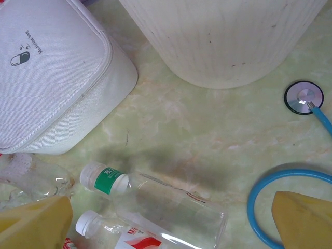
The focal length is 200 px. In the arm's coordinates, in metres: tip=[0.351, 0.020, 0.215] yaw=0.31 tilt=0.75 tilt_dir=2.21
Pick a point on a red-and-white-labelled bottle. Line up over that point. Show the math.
Red-and-white-labelled bottle: at (119, 233)
Spot straight below the gripper: (213, 186)
Error right in the picture ≈ -0.115 m
Error up in the picture ≈ -0.054 m
Picture right, in the arm's axes = (cos(yaw), sin(yaw)) = (cos(0.31), sin(0.31)) = (0.952, 0.305)
Picture up, in the arm's axes = (-sin(yaw), cos(yaw)) = (-0.305, 0.952)
Move = error right * picture right + error up * picture up = -0.115 * (0.952, 0.305) + (-0.054) * (-0.305, 0.952) = (-0.093, -0.086) m
Goal = tip + move = (0.351, 0.020) + (-0.093, -0.086) = (0.258, -0.066) m
Distance to move = sqrt((-0.093)^2 + (-0.086)^2) = 0.127 m
Lined up before the move (within 0.02 m)? 0.127 >= 0.02, so no
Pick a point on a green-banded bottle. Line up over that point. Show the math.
Green-banded bottle: at (155, 194)
Spot straight below the gripper: (213, 186)
Error right in the picture ≈ -0.066 m
Error up in the picture ≈ -0.006 m
Picture right, in the arm's axes = (cos(yaw), sin(yaw)) = (cos(0.31), sin(0.31)) = (0.952, 0.305)
Picture up, in the arm's axes = (-sin(yaw), cos(yaw)) = (-0.305, 0.952)
Move = error right * picture right + error up * picture up = -0.066 * (0.952, 0.305) + (-0.006) * (-0.305, 0.952) = (-0.061, -0.026) m
Goal = tip + move = (0.351, 0.020) + (-0.061, -0.026) = (0.290, -0.006) m
Distance to move = sqrt((-0.061)^2 + (-0.026)^2) = 0.066 m
Lined up before the move (within 0.02 m)? 0.066 >= 0.02, so no
